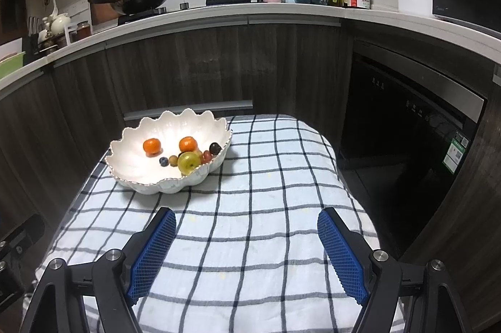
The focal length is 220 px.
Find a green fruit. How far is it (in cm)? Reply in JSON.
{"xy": [188, 161], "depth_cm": 42.1}
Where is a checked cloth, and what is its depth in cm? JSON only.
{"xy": [246, 289], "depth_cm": 24.6}
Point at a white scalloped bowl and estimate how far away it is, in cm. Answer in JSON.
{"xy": [136, 170], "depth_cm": 45.6}
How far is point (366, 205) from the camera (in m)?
0.732
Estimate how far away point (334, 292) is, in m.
0.225
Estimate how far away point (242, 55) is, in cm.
77.1
